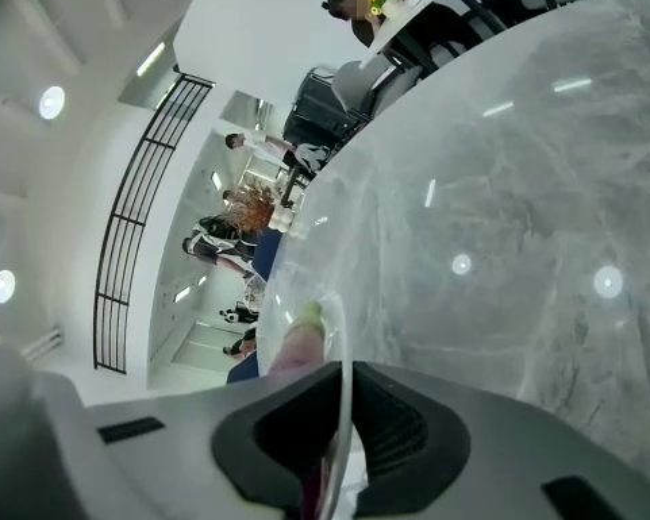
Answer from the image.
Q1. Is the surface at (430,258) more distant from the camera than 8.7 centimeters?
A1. yep

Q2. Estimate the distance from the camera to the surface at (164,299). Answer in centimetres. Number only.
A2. 396.5

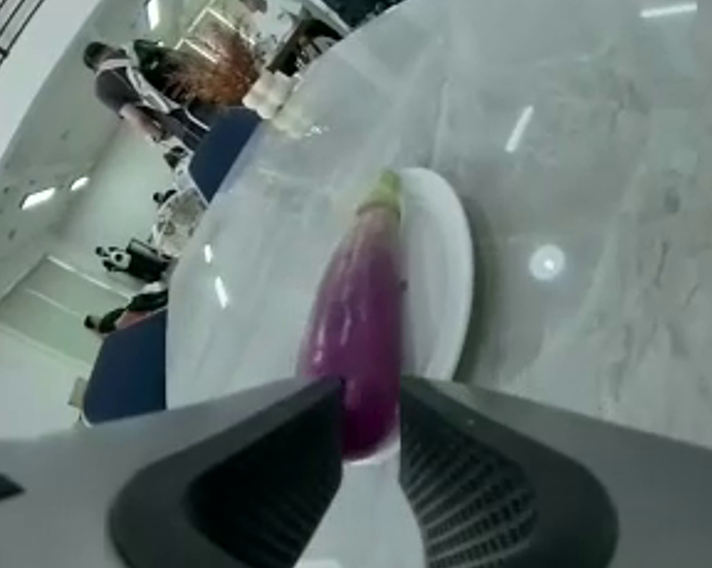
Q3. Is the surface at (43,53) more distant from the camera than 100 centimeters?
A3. yep

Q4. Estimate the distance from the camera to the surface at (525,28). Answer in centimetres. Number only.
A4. 21.8

